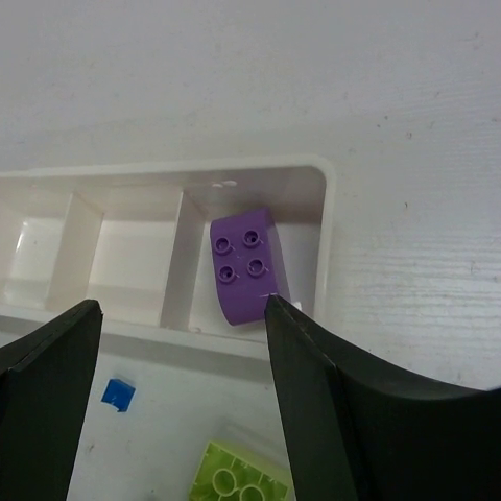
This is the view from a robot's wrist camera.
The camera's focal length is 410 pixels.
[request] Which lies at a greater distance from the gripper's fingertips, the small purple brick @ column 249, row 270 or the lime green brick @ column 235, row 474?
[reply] the lime green brick
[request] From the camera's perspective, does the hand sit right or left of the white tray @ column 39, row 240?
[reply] right
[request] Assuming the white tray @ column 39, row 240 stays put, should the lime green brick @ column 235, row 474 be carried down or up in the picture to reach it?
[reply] up
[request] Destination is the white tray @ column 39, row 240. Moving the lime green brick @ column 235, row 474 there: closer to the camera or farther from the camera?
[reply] farther
